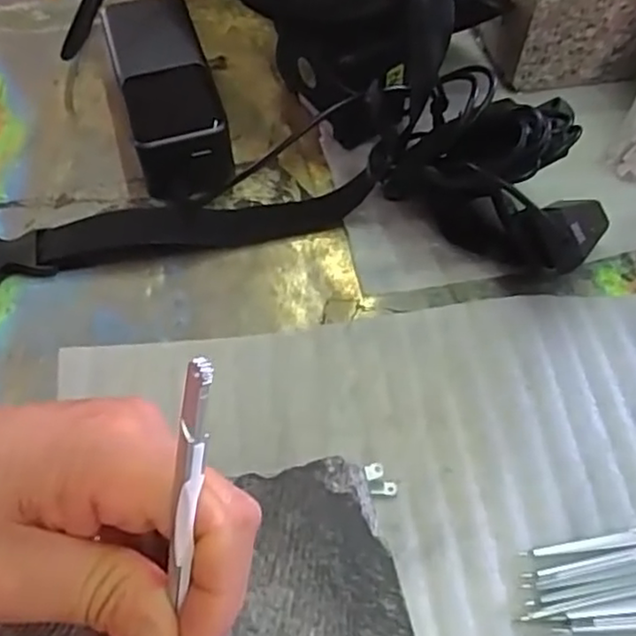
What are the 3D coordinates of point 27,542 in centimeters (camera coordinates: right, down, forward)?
(-7.6, 5.9, 18.5)

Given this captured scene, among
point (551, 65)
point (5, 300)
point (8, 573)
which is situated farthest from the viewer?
point (551, 65)

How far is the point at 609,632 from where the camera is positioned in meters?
0.276

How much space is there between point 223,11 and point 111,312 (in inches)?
10.19

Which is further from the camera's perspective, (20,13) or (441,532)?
(20,13)

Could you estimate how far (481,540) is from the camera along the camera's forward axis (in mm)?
300

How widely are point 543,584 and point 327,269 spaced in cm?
18.6

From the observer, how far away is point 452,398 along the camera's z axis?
325 millimetres

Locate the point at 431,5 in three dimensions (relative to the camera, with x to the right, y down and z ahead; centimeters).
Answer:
(5.9, -16.3, 33.4)

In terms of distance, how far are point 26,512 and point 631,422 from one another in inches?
10.64

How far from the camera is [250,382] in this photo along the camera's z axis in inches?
13.36

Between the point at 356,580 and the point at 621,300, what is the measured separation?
0.219 m

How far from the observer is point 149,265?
37.4 centimetres

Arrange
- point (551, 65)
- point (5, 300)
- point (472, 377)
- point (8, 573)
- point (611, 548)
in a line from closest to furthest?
1. point (8, 573)
2. point (611, 548)
3. point (472, 377)
4. point (5, 300)
5. point (551, 65)

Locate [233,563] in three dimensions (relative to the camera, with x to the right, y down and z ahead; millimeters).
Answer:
(-22, 64, 182)

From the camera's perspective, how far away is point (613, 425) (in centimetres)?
32.4

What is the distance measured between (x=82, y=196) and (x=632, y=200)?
1.079 feet

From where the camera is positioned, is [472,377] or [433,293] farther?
[433,293]

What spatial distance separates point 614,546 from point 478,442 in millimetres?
71

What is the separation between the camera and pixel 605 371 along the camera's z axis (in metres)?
0.337

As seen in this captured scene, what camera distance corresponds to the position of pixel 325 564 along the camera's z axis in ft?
0.800

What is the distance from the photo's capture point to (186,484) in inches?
6.78

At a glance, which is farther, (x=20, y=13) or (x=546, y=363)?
(x=20, y=13)
